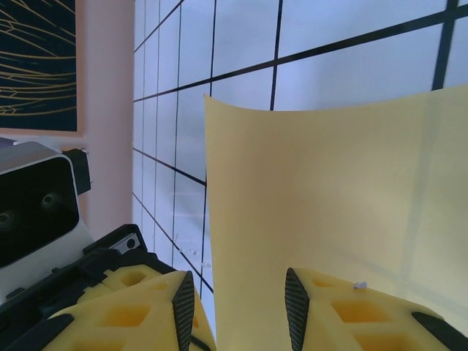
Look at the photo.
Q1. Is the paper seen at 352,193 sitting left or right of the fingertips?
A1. Should be right.

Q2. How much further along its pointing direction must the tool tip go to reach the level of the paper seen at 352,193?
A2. About 5.1 centimetres along the axis.

